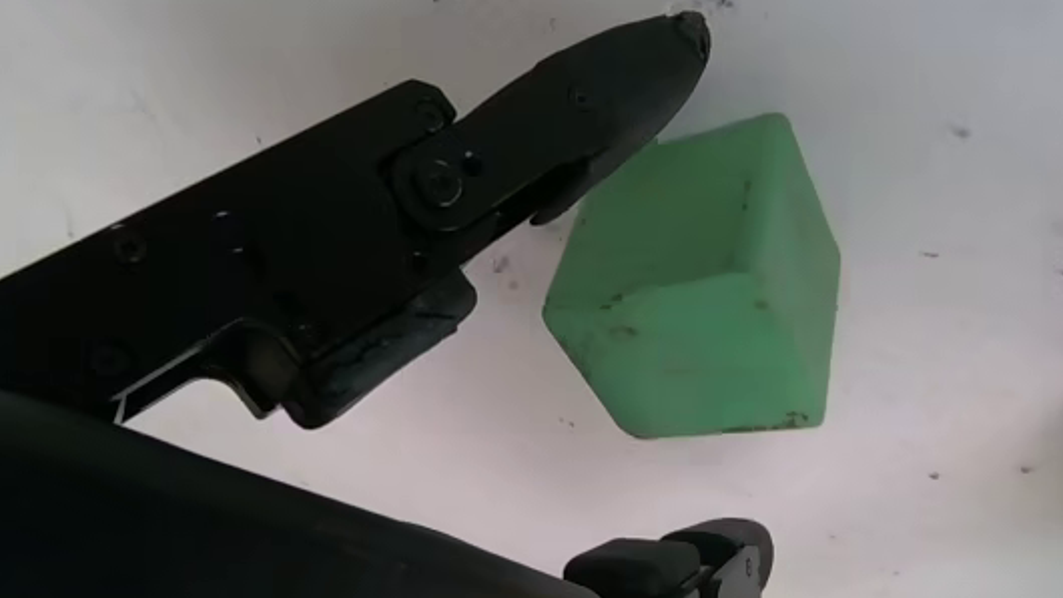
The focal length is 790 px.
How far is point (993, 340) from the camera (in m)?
0.200
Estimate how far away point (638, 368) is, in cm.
16.1
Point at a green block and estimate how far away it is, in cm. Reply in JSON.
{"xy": [692, 300], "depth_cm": 14.4}
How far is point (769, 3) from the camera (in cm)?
15.4
